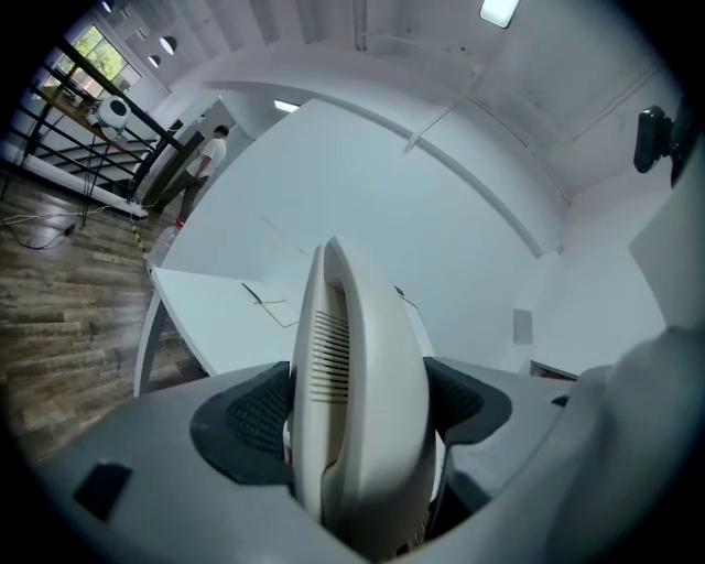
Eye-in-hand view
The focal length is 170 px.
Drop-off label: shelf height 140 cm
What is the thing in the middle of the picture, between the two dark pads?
It is a smooth, off-white plastic object with a row of narrow slots on one side.

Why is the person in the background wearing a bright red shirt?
The shirt is white, not red.

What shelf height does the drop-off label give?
The label gives a shelf height of 140 cm.

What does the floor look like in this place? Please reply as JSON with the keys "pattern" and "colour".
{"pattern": "wood planks", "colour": "brown"}

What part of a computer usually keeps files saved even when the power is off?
The storage drive, such as an SSD

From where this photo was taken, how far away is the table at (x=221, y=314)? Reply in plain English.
Depth: 16.7 inches.

